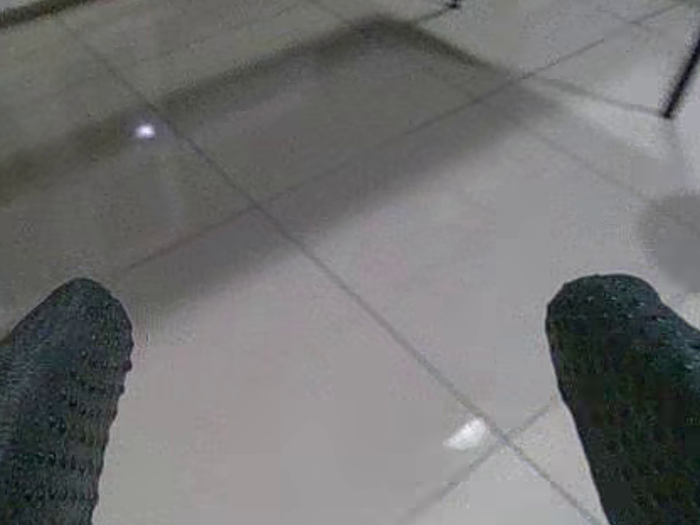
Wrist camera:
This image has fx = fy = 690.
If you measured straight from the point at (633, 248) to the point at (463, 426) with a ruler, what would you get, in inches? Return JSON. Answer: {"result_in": 16.8}
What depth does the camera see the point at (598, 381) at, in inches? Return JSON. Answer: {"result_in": 3.5}
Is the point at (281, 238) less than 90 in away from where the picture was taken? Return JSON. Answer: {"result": true}
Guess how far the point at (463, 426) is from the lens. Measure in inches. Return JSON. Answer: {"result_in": 34.5}
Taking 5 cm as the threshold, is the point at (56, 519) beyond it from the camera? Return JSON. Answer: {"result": true}
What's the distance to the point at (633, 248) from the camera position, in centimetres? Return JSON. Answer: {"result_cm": 108.8}
